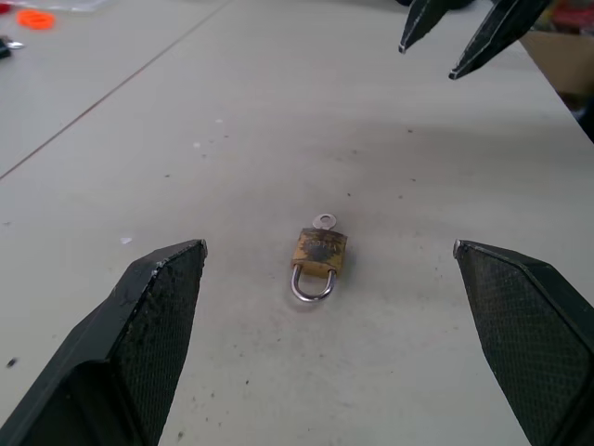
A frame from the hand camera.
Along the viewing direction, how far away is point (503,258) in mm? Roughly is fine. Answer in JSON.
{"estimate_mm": 81}
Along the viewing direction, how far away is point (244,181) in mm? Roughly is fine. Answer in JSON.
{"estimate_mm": 230}
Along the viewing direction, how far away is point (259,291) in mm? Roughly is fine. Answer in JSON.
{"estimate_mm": 171}
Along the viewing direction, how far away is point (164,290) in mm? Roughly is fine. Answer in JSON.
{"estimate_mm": 75}
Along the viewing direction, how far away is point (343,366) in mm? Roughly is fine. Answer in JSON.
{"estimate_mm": 146}
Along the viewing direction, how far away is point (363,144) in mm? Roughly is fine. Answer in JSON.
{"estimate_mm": 267}
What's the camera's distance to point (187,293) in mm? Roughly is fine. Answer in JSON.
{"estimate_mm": 88}
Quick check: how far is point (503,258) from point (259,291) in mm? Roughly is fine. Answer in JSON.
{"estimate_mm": 112}
